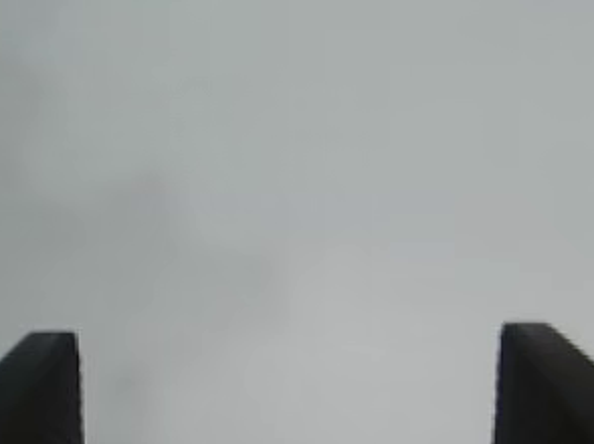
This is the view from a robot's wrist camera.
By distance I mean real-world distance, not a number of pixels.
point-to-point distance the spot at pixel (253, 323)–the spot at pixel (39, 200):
9.7 centimeters
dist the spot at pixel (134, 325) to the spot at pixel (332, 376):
7.0 centimeters
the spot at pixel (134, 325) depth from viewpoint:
35.8 centimeters
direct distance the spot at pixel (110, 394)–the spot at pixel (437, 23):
21.4 centimeters
